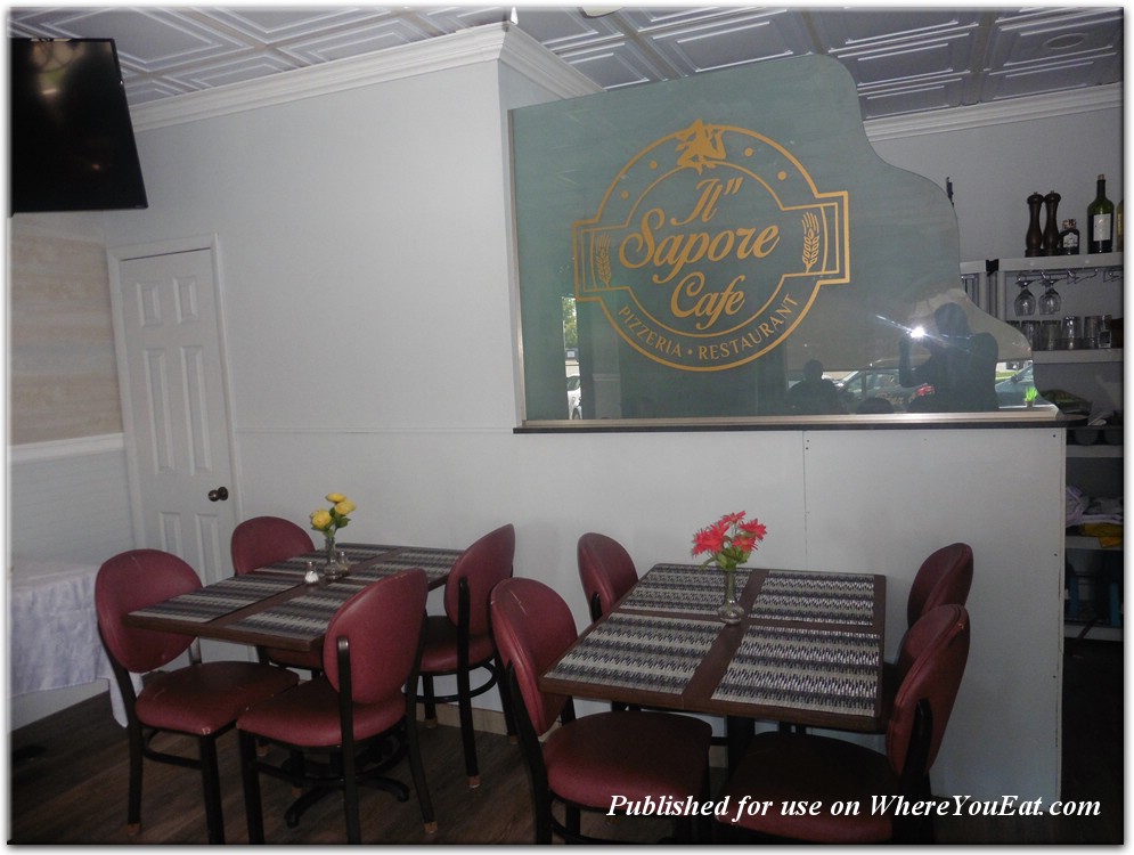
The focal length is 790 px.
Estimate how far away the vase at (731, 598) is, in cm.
216.2
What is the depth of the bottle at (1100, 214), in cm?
353.7
